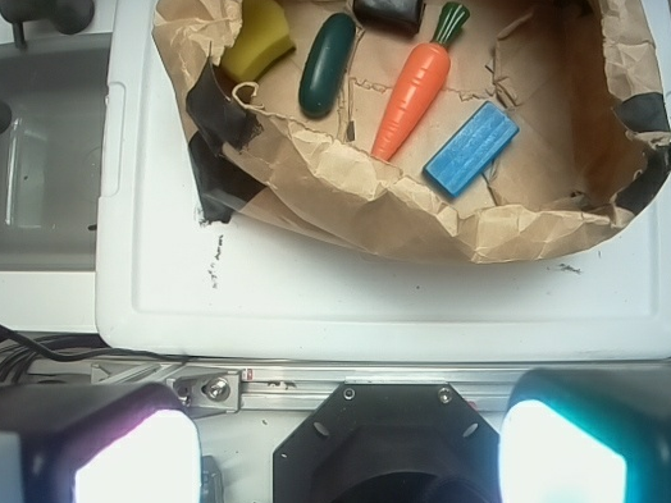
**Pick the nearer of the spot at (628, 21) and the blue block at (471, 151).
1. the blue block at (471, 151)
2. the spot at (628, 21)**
2. the spot at (628, 21)

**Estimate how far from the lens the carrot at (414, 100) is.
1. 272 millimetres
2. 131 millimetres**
1. 272 millimetres

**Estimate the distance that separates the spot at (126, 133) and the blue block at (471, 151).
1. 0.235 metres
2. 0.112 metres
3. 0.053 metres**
1. 0.235 metres

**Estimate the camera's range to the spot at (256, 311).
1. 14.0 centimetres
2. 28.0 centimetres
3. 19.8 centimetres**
2. 28.0 centimetres

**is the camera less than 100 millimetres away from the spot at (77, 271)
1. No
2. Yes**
1. No

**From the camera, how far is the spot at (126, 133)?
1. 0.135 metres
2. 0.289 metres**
2. 0.289 metres

